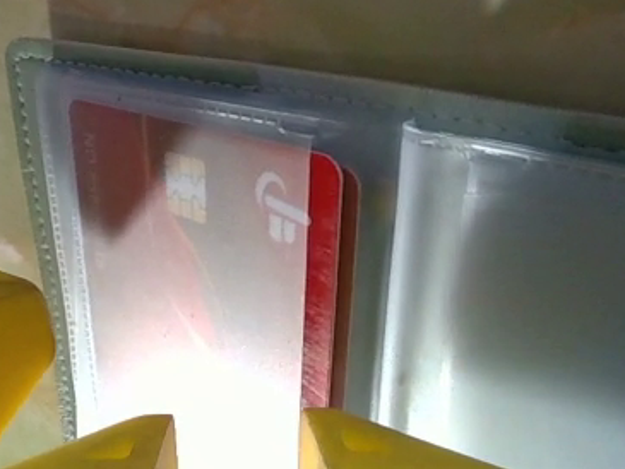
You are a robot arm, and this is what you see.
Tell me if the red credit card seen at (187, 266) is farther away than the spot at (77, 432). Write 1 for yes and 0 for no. 0
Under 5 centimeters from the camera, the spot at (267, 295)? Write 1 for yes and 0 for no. 0
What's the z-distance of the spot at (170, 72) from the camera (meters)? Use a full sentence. The spot at (170, 72) has a depth from the camera of 0.11 meters.
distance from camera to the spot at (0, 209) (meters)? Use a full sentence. From the viewpoint of this photo, the spot at (0, 209) is 0.16 meters away.
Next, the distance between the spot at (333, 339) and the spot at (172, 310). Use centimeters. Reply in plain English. Straight-line distance, the spot at (333, 339) to the spot at (172, 310): 3 centimeters.
